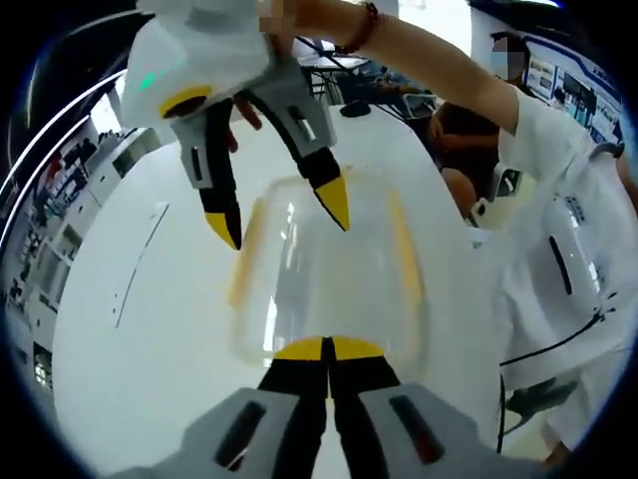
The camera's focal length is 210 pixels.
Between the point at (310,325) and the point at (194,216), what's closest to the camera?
the point at (310,325)
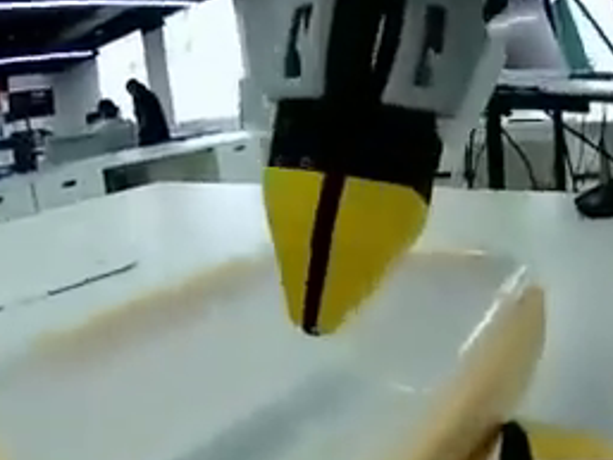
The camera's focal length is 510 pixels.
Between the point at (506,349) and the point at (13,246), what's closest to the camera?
the point at (506,349)
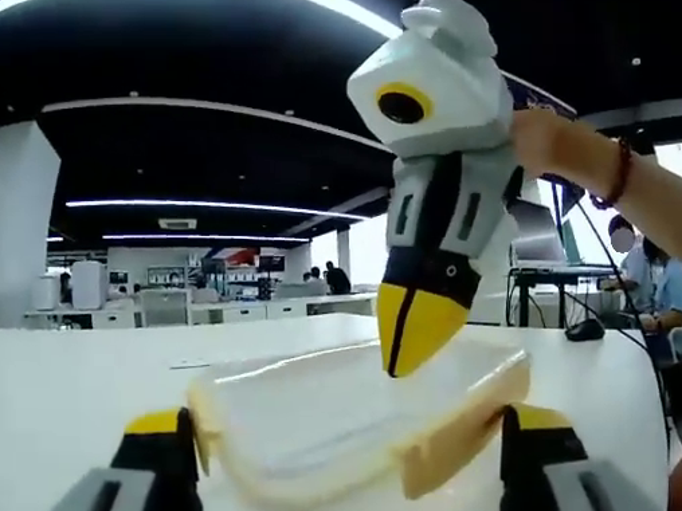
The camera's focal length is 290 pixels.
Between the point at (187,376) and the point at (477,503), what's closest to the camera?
the point at (477,503)
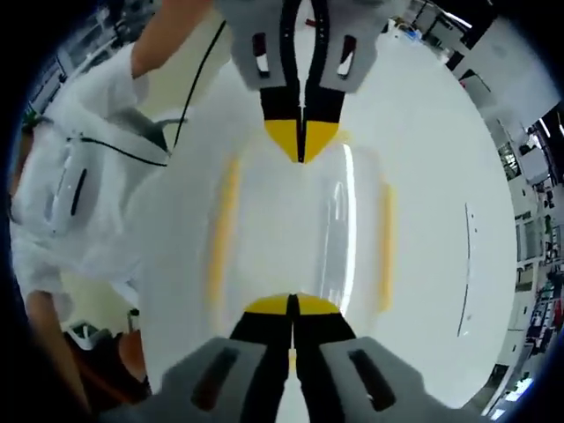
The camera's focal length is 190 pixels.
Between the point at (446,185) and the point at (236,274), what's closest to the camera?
the point at (236,274)
